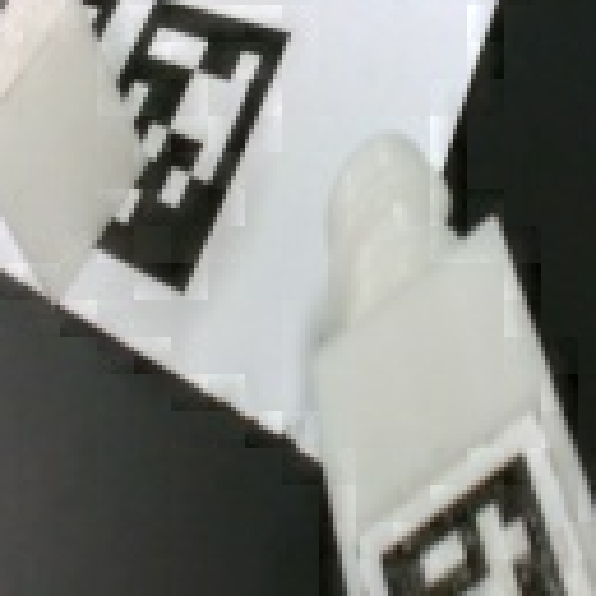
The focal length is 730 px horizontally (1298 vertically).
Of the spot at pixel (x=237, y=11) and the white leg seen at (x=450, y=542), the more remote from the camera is the spot at pixel (x=237, y=11).
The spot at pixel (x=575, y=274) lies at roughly thirteen centimetres from the camera.
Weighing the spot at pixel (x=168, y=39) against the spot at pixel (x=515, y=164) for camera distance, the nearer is the spot at pixel (x=515, y=164).
